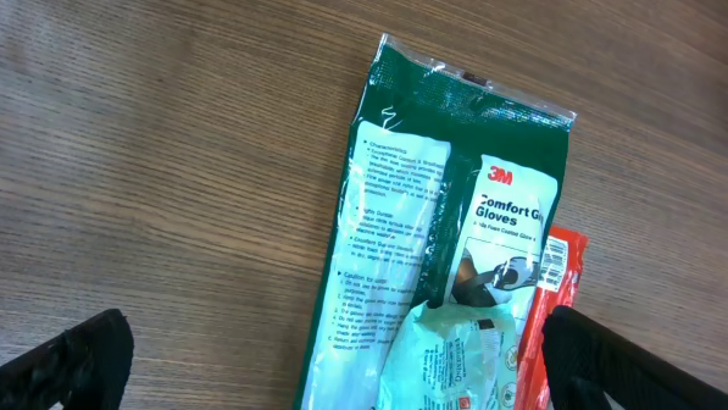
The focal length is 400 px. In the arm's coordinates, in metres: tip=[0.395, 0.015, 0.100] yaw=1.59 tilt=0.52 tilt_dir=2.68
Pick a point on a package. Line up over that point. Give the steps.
Package: pixel (457, 148)
Where the gripper would land: (282, 257)
Gap right in the picture ≈ 0.091 m
Gap up in the picture ≈ 0.058 m
Picture right, in the arm's axes = (cos(yaw), sin(yaw)) = (cos(1.59), sin(1.59)) = (-0.019, 1.000)
Picture up, in the arm's axes = (-sin(yaw), cos(yaw)) = (-1.000, -0.019)
Move = gap right × picture right + gap up × picture up = 0.091 × (-0.019, 1.000) + 0.058 × (-1.000, -0.019) = (-0.060, 0.090) m
Target = tip + move = (0.395, 0.015) + (-0.060, 0.090) = (0.335, 0.105) m
Distance to move = √((-0.060)² + 0.090²) = 0.108 m
Lined up before moving (within 0.02 m)? 0.108 ≥ 0.02, so no
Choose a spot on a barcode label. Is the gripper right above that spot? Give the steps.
Barcode label: pixel (555, 249)
Where the gripper would land: (282, 257)
Gap right in the picture ≈ 0.164 m
Gap up in the picture ≈ 0.001 m
Picture right, in the arm's axes = (cos(yaw), sin(yaw)) = (cos(1.59), sin(1.59)) = (-0.019, 1.000)
Picture up, in the arm's axes = (-sin(yaw), cos(yaw)) = (-1.000, -0.019)
Move = gap right × picture right + gap up × picture up = 0.164 × (-0.019, 1.000) + 0.001 × (-1.000, -0.019) = (-0.004, 0.164) m
Target = tip + move = (0.395, 0.015) + (-0.004, 0.164) = (0.391, 0.179) m
Distance to move = √((-0.004)² + 0.164²) = 0.164 m
Lined up (within 0.02 m)? 0.164 ≥ 0.02, so no
